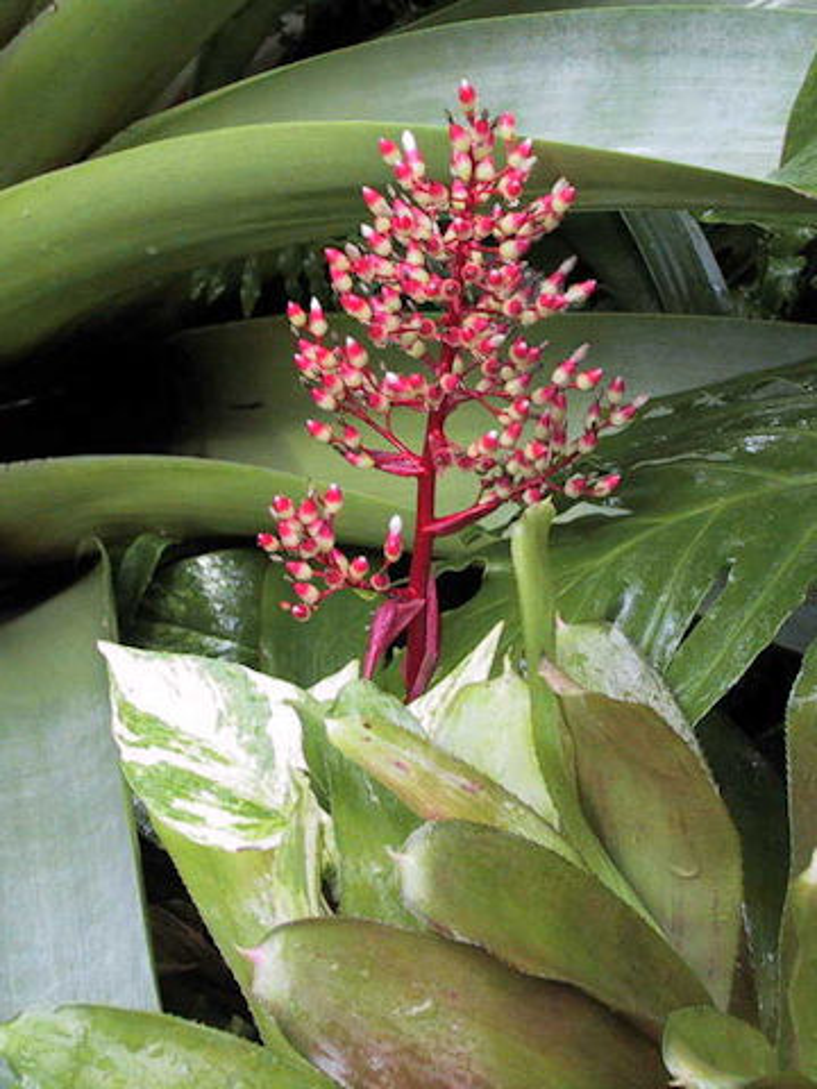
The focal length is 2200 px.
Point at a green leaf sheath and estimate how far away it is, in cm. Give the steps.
Location: (661, 829)
Edges: (591, 693), (729, 997)
Span in pixels = √((729 - 591)² + (997 - 693)²) = 334 px
Actual span ≈ 11.9 cm
Depth = focal length × actual span / span in pixels = 2200 × 11.9 / 334 = 78.4 cm
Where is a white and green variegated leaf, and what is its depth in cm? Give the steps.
Location: (207, 745)
Edges: (112, 645), (284, 833)
Span in pixels = √((284 - 112)² + (833 - 645)²) = 255 px
Actual span ≈ 9.9 cm
Depth = focal length × actual span / span in pixels = 2200 × 9.9 / 255 = 85.4 cm
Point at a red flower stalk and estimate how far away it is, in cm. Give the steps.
Location: (459, 357)
Edges: (368, 674), (500, 116)
Span in pixels = √((500 - 368)² + (674 - 116)²) = 573 px
Actual span ≈ 25.4 cm
Depth = focal length × actual span / span in pixels = 2200 × 25.4 / 573 = 97.5 cm
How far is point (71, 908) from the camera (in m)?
1.000
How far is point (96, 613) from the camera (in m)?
1.154
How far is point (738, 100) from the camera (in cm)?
116.1
